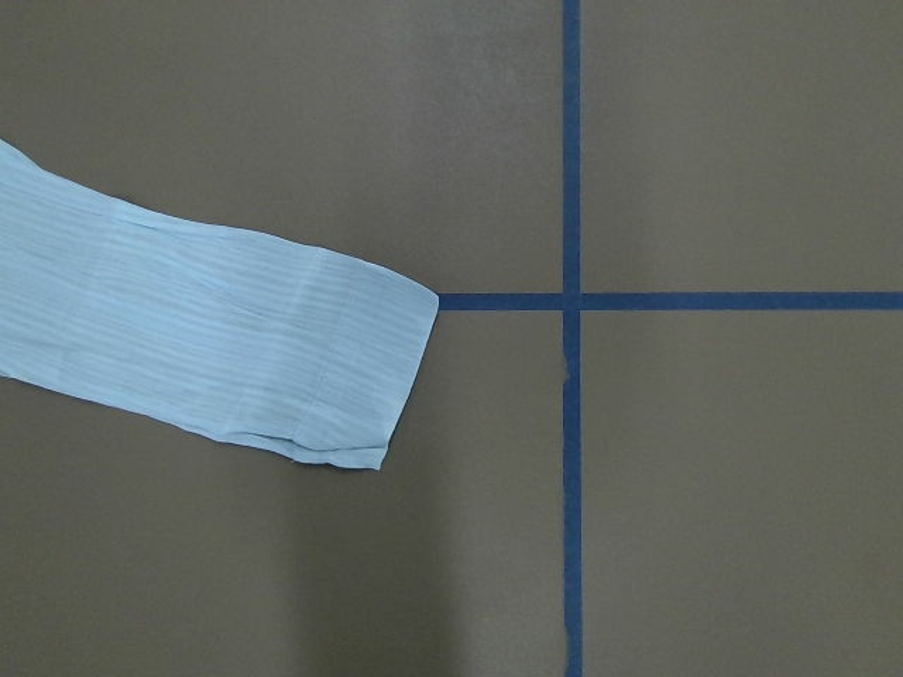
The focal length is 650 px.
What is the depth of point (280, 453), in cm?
37.1
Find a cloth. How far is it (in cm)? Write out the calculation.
Pixel: (233, 334)
Edge pixels: (155, 418), (219, 225)
Size in the image = √((219 − 155)² + (418 − 225)²) = 203 px
Physical size ≈ 11.8 cm
Depth = focal length × physical size ÷ size in the image = 650 × 11.8 ÷ 203 = 37.8 cm
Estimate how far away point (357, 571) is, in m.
0.366
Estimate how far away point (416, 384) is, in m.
0.372
